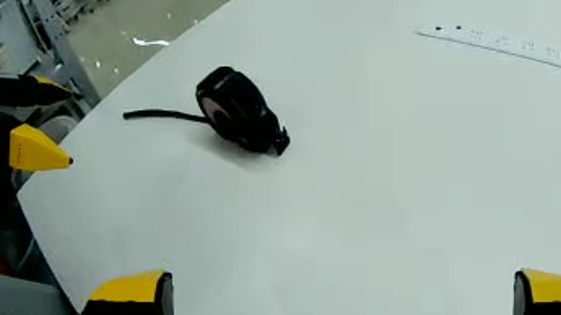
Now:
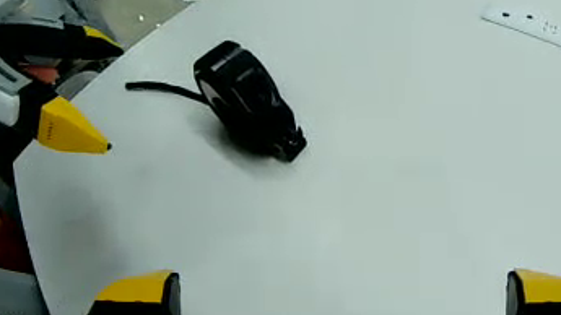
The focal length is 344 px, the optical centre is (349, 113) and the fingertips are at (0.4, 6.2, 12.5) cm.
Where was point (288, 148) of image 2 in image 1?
[277, 145]
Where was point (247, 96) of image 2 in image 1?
[244, 106]
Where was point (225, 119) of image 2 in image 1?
[223, 132]
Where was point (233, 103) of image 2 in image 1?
[233, 112]
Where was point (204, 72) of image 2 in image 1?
[207, 91]
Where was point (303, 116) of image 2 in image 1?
[283, 121]
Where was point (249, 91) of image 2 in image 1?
[245, 102]
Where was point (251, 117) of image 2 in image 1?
[248, 123]
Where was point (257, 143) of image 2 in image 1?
[254, 144]
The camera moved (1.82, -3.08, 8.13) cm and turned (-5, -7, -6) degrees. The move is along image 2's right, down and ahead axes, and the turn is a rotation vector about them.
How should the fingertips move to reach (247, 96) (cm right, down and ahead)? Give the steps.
In image 1: (244, 106)
Lens distortion: small
With the camera's turn undone = (244, 106) rotated by (5, 7, 6) degrees = (291, 68)
Disparity in x = 291 - 247 = 44 px
Pixels from centre = 291 - 349 = -58 px
Depth = (focal length * move right - pixels from centre * move ahead) / disparity = (344 * 1.82 - (-58) * 8.13) / 44 = (626.08 - (-471.54)) / 44 = 1097.62 / 44 = 24.9 cm
Right of the camera: about -7.6 cm
Down from the camera: about -1.3 cm
Offset = (right, down, depth) - fingertips = (-7.6, -1.3, 24.9) - (0.4, 6.2, 12.5) = (-8.0, -7.5, 12.4) cm
Between the fingers? no
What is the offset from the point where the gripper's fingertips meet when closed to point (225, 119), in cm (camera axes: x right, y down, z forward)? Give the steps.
In image 1: (223, 132)
Lens distortion: small
With the camera's turn undone = (223, 132) rotated by (5, 7, 6) degrees = (269, 91)
Disparity in x = 269 - 225 = 44 px
Pixels from centre = 269 - 349 = -80 px
Depth = (focal length * move right - pixels from centre * move ahead) / disparity = (344 * 1.82 - (-80) * 8.13) / 44 = (626.08 - (-650.4)) / 44 = 1276.48 / 44 = 29.0 cm
Right of the camera: about -11.0 cm
Down from the camera: about 0.5 cm
Offset = (right, down, depth) - fingertips = (-11.0, 0.5, 29.0) - (0.4, 6.2, 12.5) = (-11.4, -5.7, 16.5) cm
Between the fingers? no
